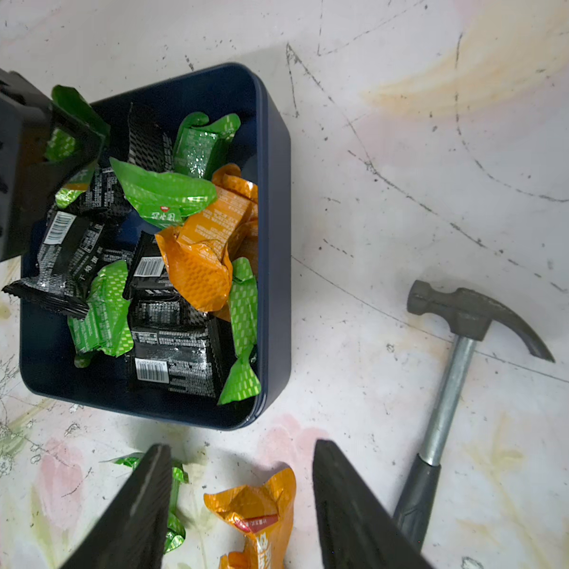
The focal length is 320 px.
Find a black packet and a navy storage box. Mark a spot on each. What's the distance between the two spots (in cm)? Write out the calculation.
Black packet: pixel (70, 253), depth ≈ 22.9 cm
Navy storage box: pixel (222, 89), depth ≈ 19.3 cm
Difference across the image ≈ 14.2 cm
Depth difference = 22.9 − 19.3 = 3.6 cm
Straight-line distance = √(difference across the image² + depth difference²) = √(14.2² + 3.6²) = 14.6 cm
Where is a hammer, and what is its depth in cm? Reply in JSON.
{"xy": [469, 311], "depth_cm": 16.3}
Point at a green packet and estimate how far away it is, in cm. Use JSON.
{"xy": [169, 196], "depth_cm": 18.6}
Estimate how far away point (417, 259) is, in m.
0.186
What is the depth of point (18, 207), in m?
0.136
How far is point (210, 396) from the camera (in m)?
0.202
